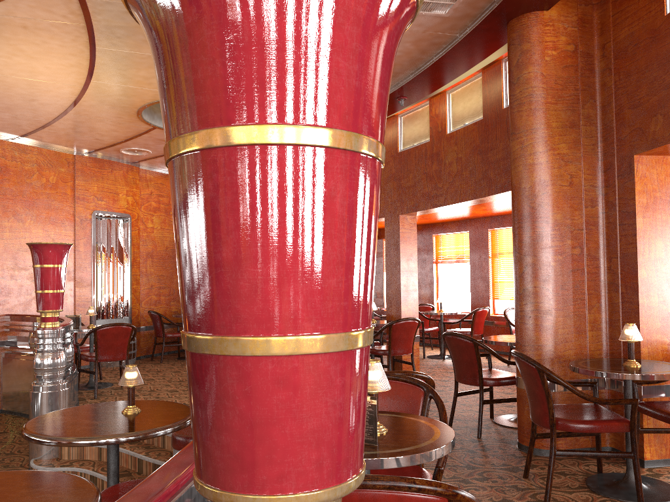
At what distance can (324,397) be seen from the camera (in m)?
0.65

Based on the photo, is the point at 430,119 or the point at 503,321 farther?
the point at 503,321

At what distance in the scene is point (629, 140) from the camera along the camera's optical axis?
153 inches

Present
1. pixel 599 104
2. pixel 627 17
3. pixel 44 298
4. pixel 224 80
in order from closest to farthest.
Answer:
pixel 224 80 → pixel 627 17 → pixel 599 104 → pixel 44 298

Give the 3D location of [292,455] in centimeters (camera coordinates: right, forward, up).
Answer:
(-5, 64, -22)

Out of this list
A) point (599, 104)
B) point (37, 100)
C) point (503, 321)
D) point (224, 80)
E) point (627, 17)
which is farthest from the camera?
point (503, 321)

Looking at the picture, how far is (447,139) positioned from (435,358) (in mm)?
3860

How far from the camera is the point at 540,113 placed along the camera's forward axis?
4123 millimetres

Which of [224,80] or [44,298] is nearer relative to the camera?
[224,80]

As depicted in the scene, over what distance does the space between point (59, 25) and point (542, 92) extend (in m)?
3.60

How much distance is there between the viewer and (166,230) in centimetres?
1012

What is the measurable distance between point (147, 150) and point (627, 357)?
275 inches

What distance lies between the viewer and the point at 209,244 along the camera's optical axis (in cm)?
64

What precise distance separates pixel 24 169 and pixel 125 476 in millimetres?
5102

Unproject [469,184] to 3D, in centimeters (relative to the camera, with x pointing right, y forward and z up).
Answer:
(139, 601, 78)

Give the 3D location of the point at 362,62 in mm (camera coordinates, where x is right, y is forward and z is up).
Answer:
(31, 659, 224)

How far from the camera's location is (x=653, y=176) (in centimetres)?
387

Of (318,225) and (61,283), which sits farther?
(61,283)

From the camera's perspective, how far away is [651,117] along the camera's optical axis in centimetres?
368

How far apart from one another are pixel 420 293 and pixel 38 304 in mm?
7113

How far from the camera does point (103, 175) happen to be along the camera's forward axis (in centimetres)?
887

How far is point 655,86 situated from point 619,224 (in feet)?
3.02

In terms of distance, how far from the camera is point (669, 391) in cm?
382
